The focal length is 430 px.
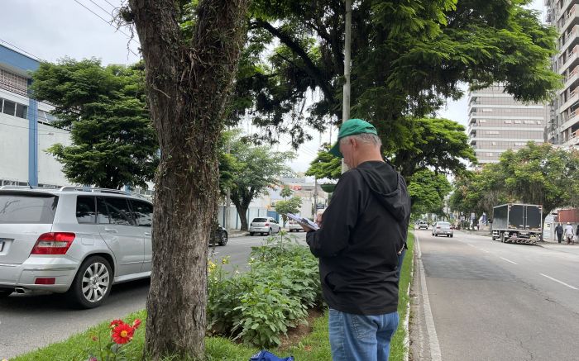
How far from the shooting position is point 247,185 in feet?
112

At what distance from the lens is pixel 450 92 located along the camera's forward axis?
1005 centimetres

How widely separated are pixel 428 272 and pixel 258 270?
8.86 m

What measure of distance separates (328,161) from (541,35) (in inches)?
483

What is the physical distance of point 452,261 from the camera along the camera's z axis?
52.8ft

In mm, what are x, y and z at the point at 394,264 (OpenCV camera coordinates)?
(533, 430, 2170)

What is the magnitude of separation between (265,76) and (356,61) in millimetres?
3680

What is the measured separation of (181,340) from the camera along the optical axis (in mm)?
3102

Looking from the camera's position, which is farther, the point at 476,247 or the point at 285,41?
the point at 476,247

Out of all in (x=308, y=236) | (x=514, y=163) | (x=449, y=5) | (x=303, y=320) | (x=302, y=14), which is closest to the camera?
(x=308, y=236)

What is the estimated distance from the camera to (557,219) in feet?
158

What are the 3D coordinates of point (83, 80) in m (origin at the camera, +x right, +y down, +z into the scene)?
(-7.39, -3.60, 15.30)

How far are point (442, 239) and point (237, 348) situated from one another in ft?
107

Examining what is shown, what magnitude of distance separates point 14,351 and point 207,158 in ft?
10.1

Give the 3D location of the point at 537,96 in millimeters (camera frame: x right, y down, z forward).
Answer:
(5582, -1901, 9594)

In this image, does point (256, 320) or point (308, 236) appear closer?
point (308, 236)

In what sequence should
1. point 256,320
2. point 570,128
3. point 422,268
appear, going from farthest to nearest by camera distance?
point 570,128 → point 422,268 → point 256,320

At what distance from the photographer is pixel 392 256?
214cm

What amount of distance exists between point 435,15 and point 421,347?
567 cm

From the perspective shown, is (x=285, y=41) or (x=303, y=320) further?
(x=285, y=41)

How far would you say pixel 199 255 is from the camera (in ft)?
10.4

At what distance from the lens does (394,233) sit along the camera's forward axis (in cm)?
215

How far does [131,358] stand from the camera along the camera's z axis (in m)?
3.07
